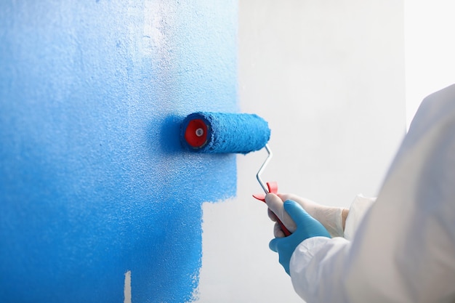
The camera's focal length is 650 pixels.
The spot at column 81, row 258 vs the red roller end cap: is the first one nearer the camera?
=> Yes.
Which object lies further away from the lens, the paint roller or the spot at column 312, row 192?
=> spot at column 312, row 192
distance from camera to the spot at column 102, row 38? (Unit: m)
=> 1.09
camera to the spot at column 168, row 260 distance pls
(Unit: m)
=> 1.24
